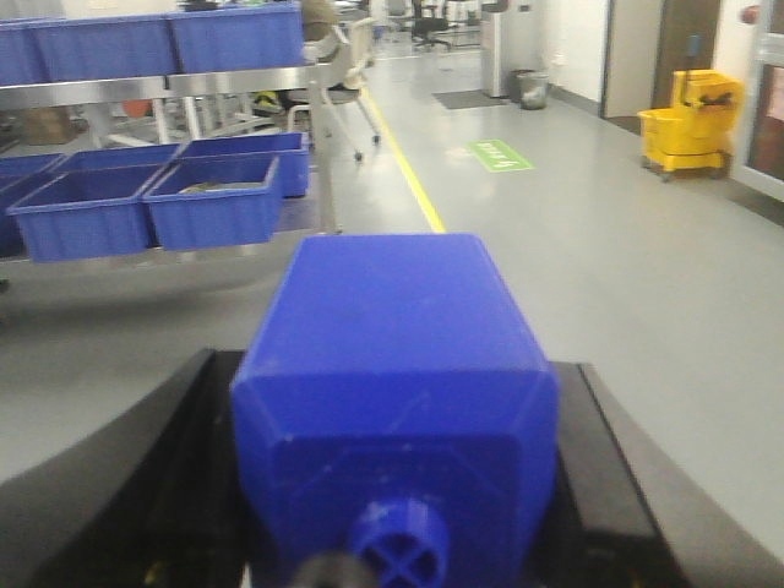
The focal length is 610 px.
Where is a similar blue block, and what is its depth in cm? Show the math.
Position in the image: (396, 385)
Opposite edges: (234, 411), (556, 411)
Apparent size = 556 - 234 = 322 px
Physical size: about 4.3 cm
Distance from the camera = focal length * physical size / apparent size = 610 * 4.3 / 322 = 8.1 cm
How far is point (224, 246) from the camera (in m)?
1.736
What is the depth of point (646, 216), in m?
2.796
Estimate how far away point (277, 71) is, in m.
1.651
